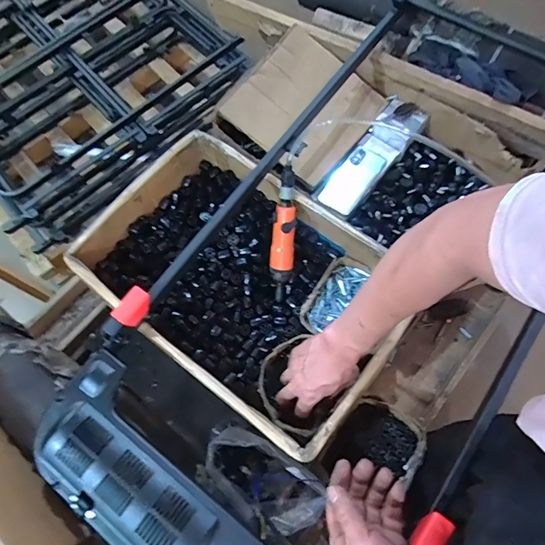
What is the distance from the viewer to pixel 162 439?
80.4 cm

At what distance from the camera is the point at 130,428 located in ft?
1.83

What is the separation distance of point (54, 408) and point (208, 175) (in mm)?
518

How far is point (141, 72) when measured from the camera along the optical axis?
1.97m

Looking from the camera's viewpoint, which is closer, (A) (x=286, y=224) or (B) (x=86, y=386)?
(B) (x=86, y=386)

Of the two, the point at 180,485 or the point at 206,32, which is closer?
the point at 180,485

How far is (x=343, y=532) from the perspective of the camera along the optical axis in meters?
0.44

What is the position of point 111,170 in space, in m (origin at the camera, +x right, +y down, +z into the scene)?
(-0.655, -0.414, 1.691)

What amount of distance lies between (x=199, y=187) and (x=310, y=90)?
0.30 metres

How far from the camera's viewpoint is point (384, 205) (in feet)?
2.83

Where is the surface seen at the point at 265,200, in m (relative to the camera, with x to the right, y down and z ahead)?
(-0.014, -0.144, 0.839)

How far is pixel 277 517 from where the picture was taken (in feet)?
2.18

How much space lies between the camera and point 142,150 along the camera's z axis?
5.251ft

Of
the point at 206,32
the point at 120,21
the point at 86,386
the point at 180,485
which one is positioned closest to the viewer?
the point at 180,485

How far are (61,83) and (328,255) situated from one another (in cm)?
159.6

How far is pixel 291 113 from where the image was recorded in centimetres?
84.8

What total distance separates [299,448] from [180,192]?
1.746 feet

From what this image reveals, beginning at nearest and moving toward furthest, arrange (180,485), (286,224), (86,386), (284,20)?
(180,485), (86,386), (286,224), (284,20)

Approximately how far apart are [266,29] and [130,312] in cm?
75.1

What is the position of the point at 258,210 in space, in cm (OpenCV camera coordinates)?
(-2.9, -12.5, 83.7)

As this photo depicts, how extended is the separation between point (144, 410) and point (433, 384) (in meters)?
0.57

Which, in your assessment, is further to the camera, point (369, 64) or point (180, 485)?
point (369, 64)

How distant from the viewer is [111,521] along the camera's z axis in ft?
1.68
